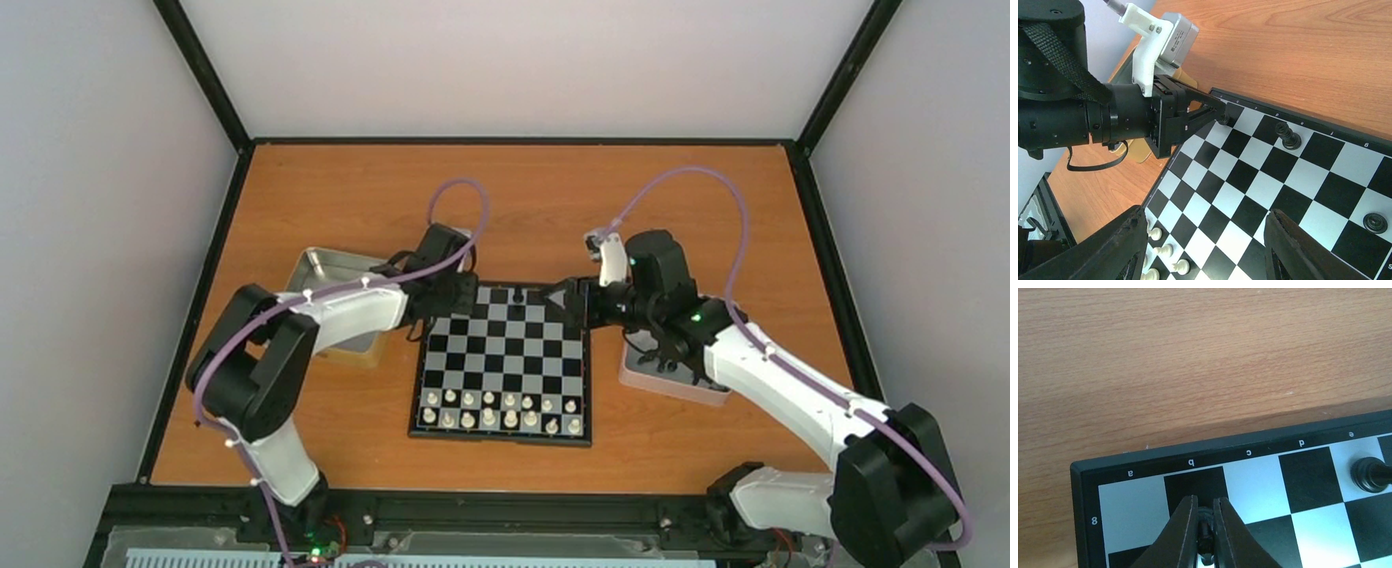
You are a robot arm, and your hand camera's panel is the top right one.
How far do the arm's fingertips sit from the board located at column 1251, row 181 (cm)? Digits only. 16.9
